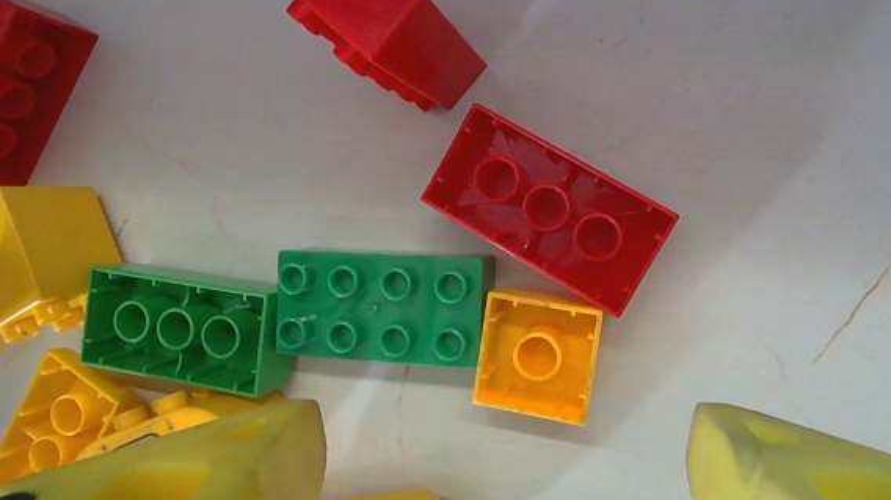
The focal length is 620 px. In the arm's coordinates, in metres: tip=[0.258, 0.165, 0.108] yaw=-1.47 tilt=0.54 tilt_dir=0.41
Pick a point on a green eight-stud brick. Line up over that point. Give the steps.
Green eight-stud brick: at (385, 306)
Where the gripper would land: (556, 347)
Gap right in the image ~ -0.049 m
Gap up in the image ~ 0.009 m
Image right, in the arm's axes = (cos(yaw), sin(yaw)) = (cos(-1.47), sin(-1.47)) = (0.101, -0.995)
Image up, in the arm's axes = (-sin(yaw), cos(yaw)) = (0.995, 0.101)
Move = gap right * image right + gap up * image up = -0.049 * (0.101, -0.995) + 0.009 * (0.995, 0.101) = (0.004, 0.050) m
Goal = tip + move = (0.258, 0.165) + (0.004, 0.050) = (0.262, 0.215) m
Length of the move = sqrt(0.004**2 + 0.050**2) = 0.050 m
Lined up before the move (within 0.02 m)? 0.050 >= 0.02, so no
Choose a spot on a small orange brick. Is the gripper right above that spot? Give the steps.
Small orange brick: at (538, 356)
Where the gripper would land: (556, 347)
Gap right in the image ~ -0.005 m
Gap up in the image ~ -0.003 m
Image right, in the arm's axes = (cos(yaw), sin(yaw)) = (cos(-1.47), sin(-1.47)) = (0.101, -0.995)
Image up, in the arm's axes = (-sin(yaw), cos(yaw)) = (0.995, 0.101)
Move = gap right * image right + gap up * image up = -0.005 * (0.101, -0.995) + (-0.003) * (0.995, 0.101) = (-0.003, 0.005) m
Goal = tip + move = (0.258, 0.165) + (-0.003, 0.005) = (0.255, 0.170) m
Length of the move = sqrt((-0.003)**2 + 0.005**2) = 0.006 m
Lined up (within 0.02 m)? 0.006 < 0.02, so yes
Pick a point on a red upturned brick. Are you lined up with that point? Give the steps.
Red upturned brick: at (549, 204)
Where the gripper would land: (556, 347)
Gap right in the image ~ -0.002 m
Gap up in the image ~ 0.038 m
Image right, in the arm's axes = (cos(yaw), sin(yaw)) = (cos(-1.47), sin(-1.47)) = (0.101, -0.995)
Image up, in the arm's axes = (-sin(yaw), cos(yaw)) = (0.995, 0.101)
Move = gap right * image right + gap up * image up = -0.002 * (0.101, -0.995) + 0.038 * (0.995, 0.101) = (0.038, 0.006) m
Goal = tip + move = (0.258, 0.165) + (0.038, 0.006) = (0.296, 0.171) m
Length of the move = sqrt(0.038**2 + 0.006**2) = 0.038 m
Lined up (within 0.02 m)? 0.038 >= 0.02, so no
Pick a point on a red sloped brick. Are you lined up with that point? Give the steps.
Red sloped brick: at (381, 11)
Where the gripper would land: (556, 347)
Gap right in the image ~ -0.034 m
Gap up in the image ~ 0.079 m
Image right, in the arm's axes = (cos(yaw), sin(yaw)) = (cos(-1.47), sin(-1.47)) = (0.101, -0.995)
Image up, in the arm's axes = (-sin(yaw), cos(yaw)) = (0.995, 0.101)
Move = gap right * image right + gap up * image up = -0.034 * (0.101, -0.995) + 0.079 * (0.995, 0.101) = (0.075, 0.042) m
Goal = tip + move = (0.258, 0.165) + (0.075, 0.042) = (0.333, 0.207) m
Length of the move = sqrt(0.075**2 + 0.042**2) = 0.086 m
Lined up (within 0.02 m)? 0.086 >= 0.02, so no
